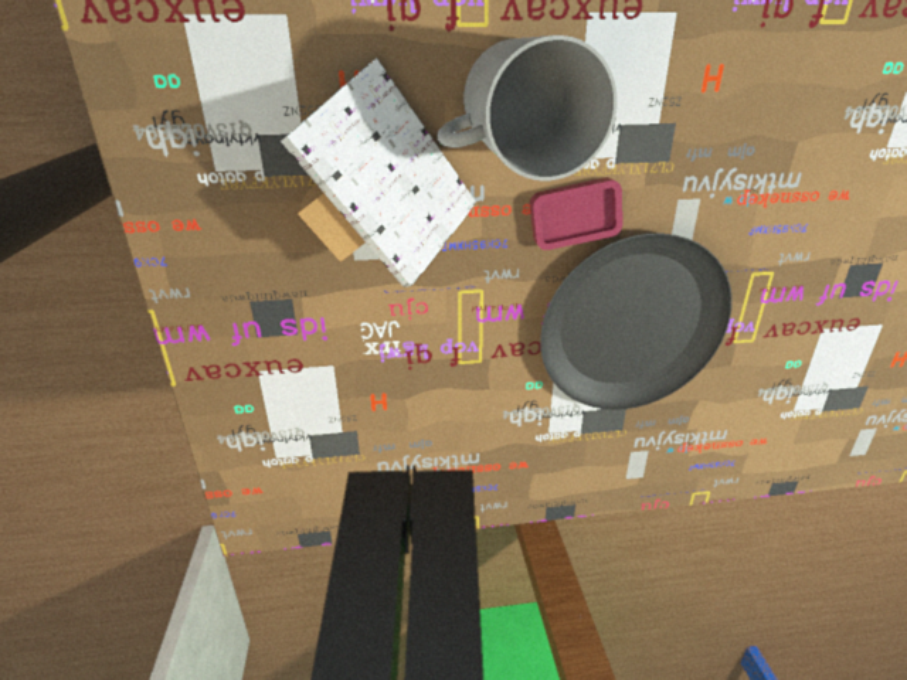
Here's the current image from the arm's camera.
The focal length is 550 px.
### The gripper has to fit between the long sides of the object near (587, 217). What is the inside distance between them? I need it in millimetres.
41 millimetres.

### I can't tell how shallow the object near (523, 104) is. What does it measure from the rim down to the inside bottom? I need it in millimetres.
110 millimetres.

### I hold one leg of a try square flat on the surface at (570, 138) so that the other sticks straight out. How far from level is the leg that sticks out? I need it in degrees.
1 deg.

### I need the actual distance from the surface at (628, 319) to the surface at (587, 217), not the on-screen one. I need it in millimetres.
132 millimetres.

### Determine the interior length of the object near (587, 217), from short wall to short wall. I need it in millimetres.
73 millimetres.

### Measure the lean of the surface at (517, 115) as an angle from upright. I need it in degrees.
90 deg.

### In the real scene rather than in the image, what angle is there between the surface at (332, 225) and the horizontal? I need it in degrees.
0 deg.

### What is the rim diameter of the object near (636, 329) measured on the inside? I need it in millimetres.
209 millimetres.

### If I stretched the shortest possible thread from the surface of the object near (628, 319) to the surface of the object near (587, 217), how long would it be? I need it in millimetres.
6 millimetres.

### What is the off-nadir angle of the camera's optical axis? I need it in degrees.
30 deg.

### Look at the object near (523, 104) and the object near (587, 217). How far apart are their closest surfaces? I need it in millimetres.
42 millimetres.

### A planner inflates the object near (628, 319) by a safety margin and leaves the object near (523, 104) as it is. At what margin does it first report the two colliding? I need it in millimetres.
118 millimetres.

